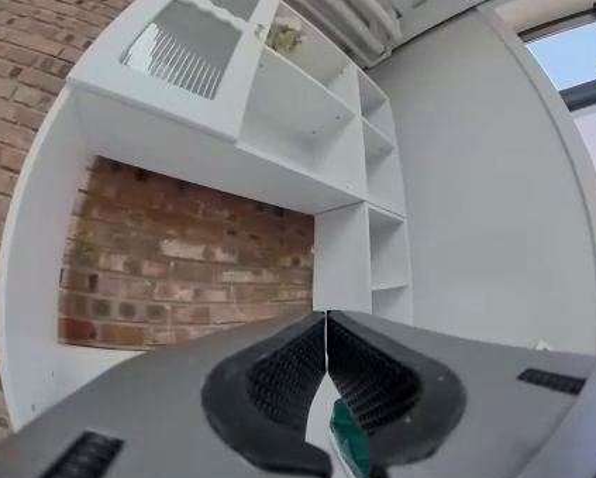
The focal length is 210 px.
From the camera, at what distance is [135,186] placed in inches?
20.53

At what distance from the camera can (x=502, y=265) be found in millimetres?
715

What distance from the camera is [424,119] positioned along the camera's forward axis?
104.3 centimetres

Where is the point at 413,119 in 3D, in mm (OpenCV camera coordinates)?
(743, -763, 1106)

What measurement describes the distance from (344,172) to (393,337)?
27.06 inches

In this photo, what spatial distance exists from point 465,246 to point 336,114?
862 mm

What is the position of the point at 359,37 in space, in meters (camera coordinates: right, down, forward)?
(0.397, -1.383, 1.026)

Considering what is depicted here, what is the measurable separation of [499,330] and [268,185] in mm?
1135

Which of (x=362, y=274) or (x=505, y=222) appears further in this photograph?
(x=505, y=222)

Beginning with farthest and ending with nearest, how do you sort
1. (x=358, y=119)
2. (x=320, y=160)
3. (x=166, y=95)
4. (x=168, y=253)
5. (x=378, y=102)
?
1. (x=378, y=102)
2. (x=320, y=160)
3. (x=358, y=119)
4. (x=168, y=253)
5. (x=166, y=95)

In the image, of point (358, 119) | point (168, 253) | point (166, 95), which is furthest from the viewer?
point (358, 119)

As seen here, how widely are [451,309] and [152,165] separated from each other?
4.241 ft

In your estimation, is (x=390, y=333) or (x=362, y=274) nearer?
(x=390, y=333)

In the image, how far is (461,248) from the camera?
86.8 cm

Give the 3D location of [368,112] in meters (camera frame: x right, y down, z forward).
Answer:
(0.381, -0.695, 0.993)

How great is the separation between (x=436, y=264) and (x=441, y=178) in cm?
46.8

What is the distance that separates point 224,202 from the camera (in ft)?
2.257

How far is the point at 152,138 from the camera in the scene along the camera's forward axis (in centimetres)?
35.4

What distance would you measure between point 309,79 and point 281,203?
0.412 metres

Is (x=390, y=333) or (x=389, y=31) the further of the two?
(x=389, y=31)

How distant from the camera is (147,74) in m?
0.257

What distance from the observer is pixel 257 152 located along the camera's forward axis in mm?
407

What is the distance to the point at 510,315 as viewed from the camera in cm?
66.6
